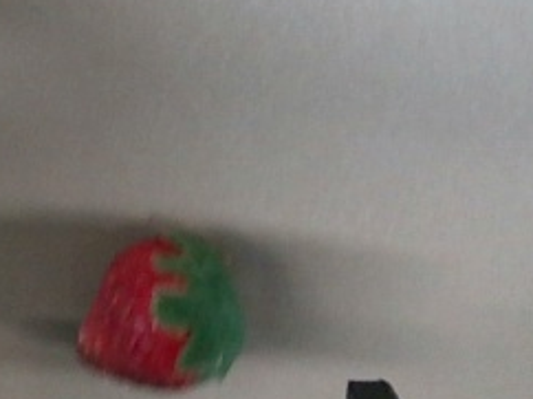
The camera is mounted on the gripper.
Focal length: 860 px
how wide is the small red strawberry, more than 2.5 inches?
nope
